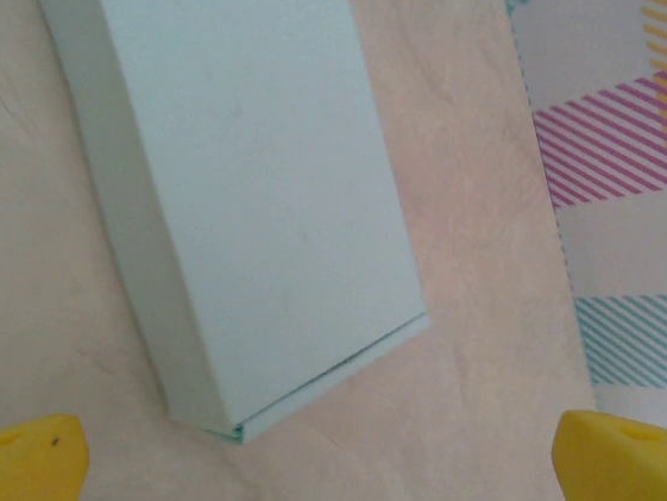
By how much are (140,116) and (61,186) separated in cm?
4.5

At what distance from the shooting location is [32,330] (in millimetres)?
136

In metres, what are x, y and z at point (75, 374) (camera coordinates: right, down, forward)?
(-0.082, 0.039, 0.142)

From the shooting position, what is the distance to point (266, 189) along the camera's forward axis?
0.148 m

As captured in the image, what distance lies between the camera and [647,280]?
40.1 cm

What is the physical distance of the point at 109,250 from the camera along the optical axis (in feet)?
0.506

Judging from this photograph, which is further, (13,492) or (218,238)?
(218,238)

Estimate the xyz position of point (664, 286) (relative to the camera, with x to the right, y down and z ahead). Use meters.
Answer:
(0.272, 0.030, 0.394)

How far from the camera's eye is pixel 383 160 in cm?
18.8

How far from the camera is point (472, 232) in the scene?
0.312 metres

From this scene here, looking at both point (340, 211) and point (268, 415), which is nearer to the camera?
point (268, 415)

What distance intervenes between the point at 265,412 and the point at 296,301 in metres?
0.036

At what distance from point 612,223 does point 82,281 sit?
41.0 centimetres

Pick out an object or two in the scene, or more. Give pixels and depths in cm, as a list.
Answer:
- box (258,189): 14.6 cm

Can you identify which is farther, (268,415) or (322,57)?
(322,57)

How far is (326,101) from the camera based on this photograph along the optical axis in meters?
0.170

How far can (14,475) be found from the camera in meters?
0.071

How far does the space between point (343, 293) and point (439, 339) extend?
129 millimetres
